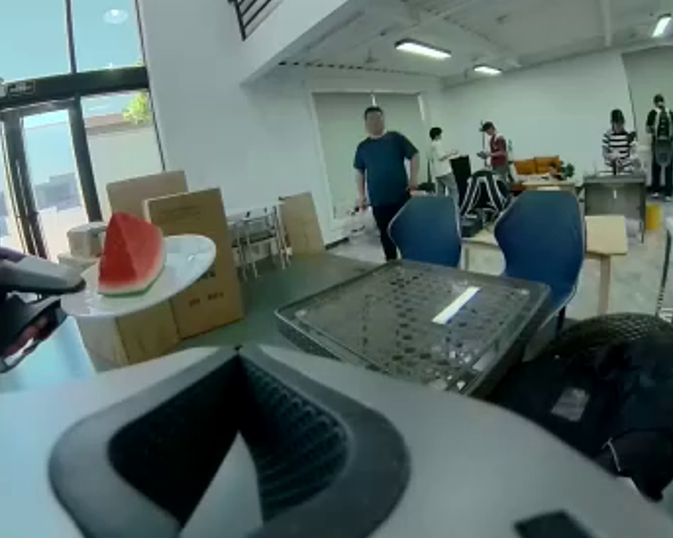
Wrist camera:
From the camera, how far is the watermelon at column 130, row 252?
About 207 millimetres.
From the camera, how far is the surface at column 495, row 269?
About 2568 millimetres.
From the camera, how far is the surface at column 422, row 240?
About 1681 millimetres.
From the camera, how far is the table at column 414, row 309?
About 930 millimetres.
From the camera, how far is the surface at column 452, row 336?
About 768 millimetres.
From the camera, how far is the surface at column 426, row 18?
About 2671 millimetres.
